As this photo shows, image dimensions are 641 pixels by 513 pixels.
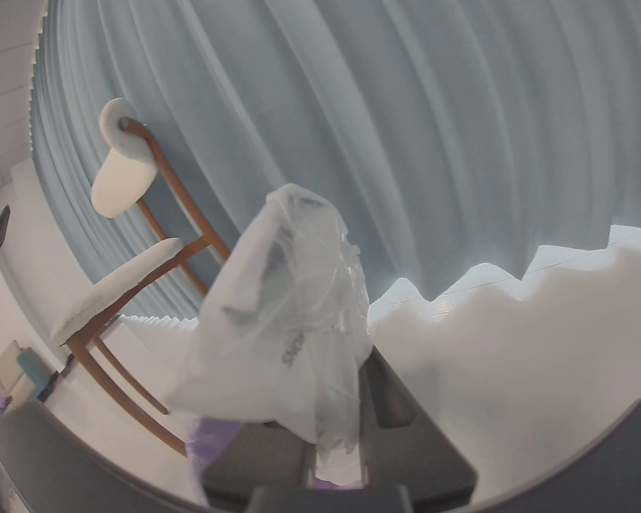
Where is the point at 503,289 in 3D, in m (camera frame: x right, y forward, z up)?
(0.430, 0.425, -0.090)

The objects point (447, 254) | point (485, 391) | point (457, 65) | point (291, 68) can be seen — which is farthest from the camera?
point (447, 254)

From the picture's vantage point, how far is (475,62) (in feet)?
0.707

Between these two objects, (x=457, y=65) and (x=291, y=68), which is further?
(x=291, y=68)

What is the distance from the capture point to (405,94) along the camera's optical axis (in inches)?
12.52

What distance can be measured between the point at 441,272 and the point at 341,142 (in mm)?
377

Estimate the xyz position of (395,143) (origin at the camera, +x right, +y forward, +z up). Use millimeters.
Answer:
(135, 354, 203)

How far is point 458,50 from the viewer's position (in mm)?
221

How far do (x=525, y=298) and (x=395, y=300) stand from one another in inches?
13.08

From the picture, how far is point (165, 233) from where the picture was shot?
71.2cm

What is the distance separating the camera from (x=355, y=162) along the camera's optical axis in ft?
1.510

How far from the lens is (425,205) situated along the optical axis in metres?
0.407

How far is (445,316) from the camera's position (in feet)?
1.539

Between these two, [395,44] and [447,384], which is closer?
[395,44]

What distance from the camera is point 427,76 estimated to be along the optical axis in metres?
0.288

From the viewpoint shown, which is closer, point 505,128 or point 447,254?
point 505,128

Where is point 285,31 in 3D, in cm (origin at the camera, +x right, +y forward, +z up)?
(-8.3, 30.8, 44.5)

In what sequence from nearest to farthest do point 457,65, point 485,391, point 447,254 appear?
point 457,65, point 485,391, point 447,254

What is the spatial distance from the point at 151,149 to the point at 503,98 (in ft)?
2.485

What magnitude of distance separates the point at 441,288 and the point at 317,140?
45.1 centimetres

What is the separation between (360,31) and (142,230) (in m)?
1.040

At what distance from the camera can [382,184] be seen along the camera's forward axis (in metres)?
0.388

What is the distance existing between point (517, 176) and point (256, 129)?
52.7cm
